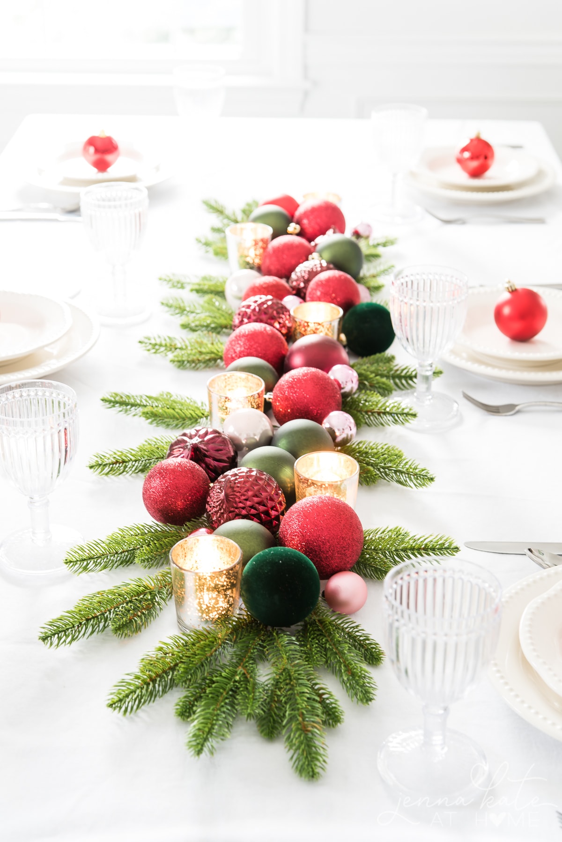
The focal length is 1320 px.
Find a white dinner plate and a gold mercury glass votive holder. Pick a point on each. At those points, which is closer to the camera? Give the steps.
White dinner plate: pixel (492, 179), depth ~ 228.9 cm
Gold mercury glass votive holder: pixel (205, 579), depth ~ 112.8 cm
Compare the depths: 112.8 < 228.9
Closer to the camera: gold mercury glass votive holder
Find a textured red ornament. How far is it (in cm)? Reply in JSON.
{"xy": [323, 533], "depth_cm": 120.3}
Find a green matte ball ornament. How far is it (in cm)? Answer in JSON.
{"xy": [280, 586], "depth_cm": 112.3}
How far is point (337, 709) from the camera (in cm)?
108.2
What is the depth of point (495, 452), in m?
1.489
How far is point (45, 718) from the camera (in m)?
1.092
